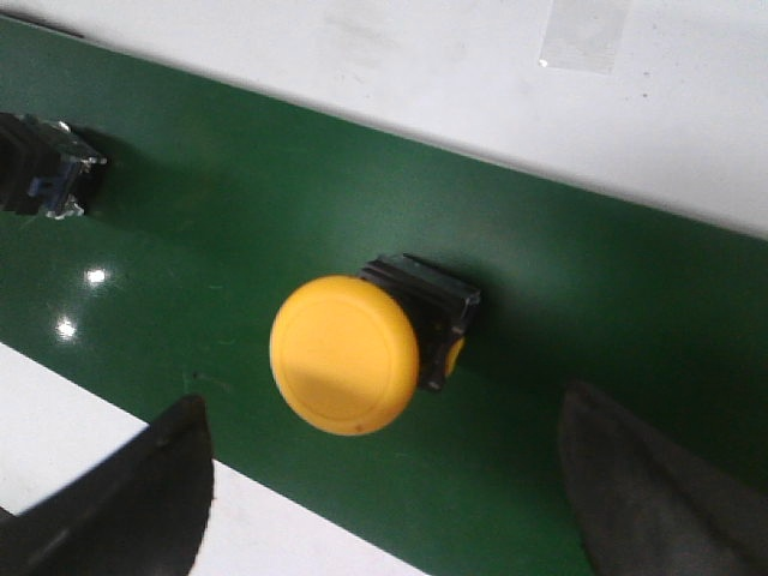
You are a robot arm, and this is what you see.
Judging sizes from this photo as if everything were the same distance away, would you underestimate or overestimate the size of the light relative to the yellow button at (342,342)?
underestimate

Suppose someone pokes the light so it slides left in the picture; does it go toward the centre or away from the centre of the frame?
away from the centre

From the camera's view, does the light add to the count of things on the gripper's left side?
yes

A robot must reject the incorrect claim about distance to the camera. Which does it reject: the yellow button at (342,342) is nearer or the light is nearer?
the light is nearer

